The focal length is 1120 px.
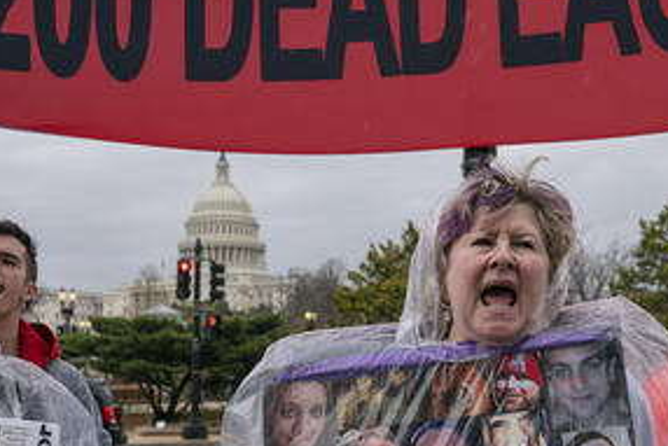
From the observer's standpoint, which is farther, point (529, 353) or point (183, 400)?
point (183, 400)

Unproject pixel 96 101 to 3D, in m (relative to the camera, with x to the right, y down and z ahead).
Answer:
(-0.73, -0.37, 3.56)

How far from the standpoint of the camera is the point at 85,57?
358 centimetres

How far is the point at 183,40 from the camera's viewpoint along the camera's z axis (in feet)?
11.8

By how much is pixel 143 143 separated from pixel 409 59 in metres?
0.86

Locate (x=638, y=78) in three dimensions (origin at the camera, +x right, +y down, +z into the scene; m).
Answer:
(0.92, -0.44, 3.35)

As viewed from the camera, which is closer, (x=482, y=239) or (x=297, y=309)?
(x=482, y=239)

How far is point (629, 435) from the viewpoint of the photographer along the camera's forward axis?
6.11 ft

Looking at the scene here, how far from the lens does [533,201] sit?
227cm

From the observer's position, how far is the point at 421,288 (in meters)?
2.31

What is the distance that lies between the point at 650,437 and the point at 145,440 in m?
25.5

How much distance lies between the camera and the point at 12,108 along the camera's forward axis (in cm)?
352

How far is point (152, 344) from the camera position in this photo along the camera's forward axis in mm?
30000

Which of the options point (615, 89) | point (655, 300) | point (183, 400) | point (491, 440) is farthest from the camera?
point (183, 400)

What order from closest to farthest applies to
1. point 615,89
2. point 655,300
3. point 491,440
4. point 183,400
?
point 491,440
point 615,89
point 655,300
point 183,400

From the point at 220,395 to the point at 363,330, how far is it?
32508mm

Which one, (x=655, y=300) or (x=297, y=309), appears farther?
(x=297, y=309)

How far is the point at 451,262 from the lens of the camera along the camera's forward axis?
2203 millimetres

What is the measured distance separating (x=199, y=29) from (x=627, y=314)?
6.38ft

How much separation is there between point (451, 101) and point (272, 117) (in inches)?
22.3

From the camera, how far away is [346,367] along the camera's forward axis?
201 cm

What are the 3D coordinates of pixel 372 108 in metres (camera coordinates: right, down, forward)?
(0.12, -0.36, 3.51)

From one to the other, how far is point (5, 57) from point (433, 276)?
6.00ft
